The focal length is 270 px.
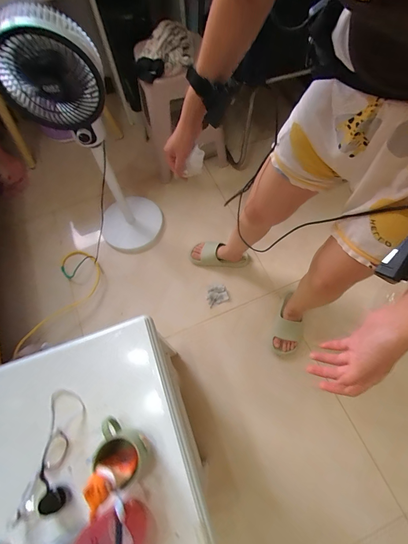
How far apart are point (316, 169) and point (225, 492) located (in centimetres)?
96.3

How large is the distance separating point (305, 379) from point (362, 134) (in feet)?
2.904

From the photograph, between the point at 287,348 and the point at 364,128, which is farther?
the point at 287,348

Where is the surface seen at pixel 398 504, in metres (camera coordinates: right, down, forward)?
(0.601, 0.716, 0.822)

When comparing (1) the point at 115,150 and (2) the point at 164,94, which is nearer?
(2) the point at 164,94

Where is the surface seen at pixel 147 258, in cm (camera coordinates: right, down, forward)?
(-24.8, -5.7, 117.7)

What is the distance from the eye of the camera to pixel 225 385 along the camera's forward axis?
987mm

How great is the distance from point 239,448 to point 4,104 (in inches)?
69.82

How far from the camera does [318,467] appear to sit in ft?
2.962

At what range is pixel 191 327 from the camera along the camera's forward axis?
41.03 inches

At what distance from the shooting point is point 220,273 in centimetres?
110.6

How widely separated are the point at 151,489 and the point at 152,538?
2.35 inches

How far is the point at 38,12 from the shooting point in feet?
1.715

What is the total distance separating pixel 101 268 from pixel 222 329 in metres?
0.552

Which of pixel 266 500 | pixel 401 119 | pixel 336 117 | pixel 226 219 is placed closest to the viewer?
pixel 401 119

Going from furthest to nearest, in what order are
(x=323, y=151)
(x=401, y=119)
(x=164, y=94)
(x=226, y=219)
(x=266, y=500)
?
(x=226, y=219) > (x=164, y=94) > (x=266, y=500) > (x=323, y=151) > (x=401, y=119)

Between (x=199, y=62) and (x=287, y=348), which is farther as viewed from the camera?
(x=287, y=348)

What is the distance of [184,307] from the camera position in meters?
1.091

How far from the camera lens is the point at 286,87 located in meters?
1.325

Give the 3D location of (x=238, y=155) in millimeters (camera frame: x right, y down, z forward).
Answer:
(165, -555, 1271)

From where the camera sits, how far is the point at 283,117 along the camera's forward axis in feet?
4.558

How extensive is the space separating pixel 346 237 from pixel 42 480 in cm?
70.9

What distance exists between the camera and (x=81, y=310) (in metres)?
1.061
